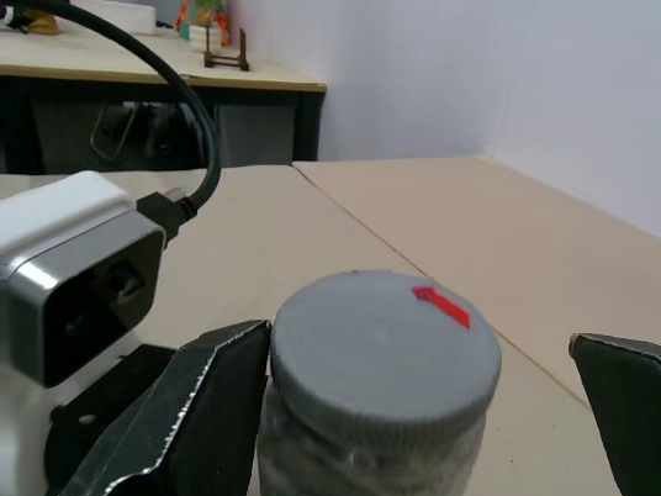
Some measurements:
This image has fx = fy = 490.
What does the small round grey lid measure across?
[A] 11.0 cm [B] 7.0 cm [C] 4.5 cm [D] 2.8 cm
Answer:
[C]
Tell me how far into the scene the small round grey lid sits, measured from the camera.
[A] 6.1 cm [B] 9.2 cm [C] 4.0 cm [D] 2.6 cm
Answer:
[B]
